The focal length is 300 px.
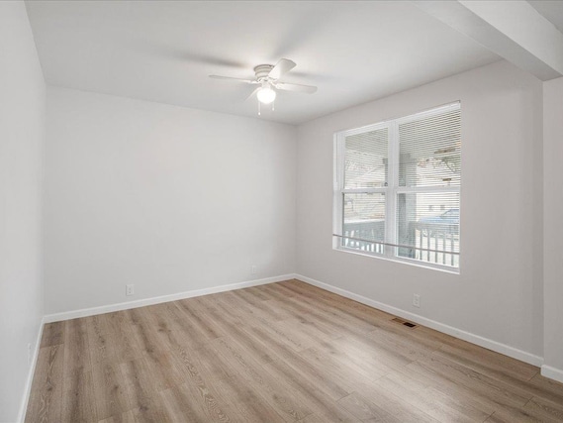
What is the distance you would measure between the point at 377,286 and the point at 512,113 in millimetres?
2231

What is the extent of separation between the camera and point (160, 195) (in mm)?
3875

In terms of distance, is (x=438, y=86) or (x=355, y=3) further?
(x=438, y=86)

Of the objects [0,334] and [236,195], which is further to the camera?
[236,195]

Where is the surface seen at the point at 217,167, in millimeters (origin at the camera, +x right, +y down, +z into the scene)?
(-925, -623, 4320)

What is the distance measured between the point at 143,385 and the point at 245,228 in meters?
2.70

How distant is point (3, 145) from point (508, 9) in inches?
113

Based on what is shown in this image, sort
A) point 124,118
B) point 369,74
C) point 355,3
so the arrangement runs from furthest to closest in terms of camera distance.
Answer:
point 124,118 > point 369,74 > point 355,3

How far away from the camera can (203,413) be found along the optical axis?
6.25 feet

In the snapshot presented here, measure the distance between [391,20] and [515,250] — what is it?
213cm

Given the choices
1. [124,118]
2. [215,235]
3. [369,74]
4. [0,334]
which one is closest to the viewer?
[0,334]

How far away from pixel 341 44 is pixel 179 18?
48.6 inches

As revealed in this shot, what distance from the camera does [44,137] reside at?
10.1ft

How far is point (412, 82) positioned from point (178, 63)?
2353 mm

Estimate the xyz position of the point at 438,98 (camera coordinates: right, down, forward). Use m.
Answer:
(1.60, -1.15, 3.19)

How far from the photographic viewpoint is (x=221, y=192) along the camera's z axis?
437 centimetres

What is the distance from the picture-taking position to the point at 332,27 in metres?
2.20

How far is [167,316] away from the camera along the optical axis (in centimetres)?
344

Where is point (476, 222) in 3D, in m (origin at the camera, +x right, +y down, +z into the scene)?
(1.81, 0.10, 2.92)

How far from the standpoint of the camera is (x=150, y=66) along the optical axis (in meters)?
2.78

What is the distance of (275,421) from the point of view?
1.85 m

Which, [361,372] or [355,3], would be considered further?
[361,372]

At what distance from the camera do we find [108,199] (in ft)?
11.6
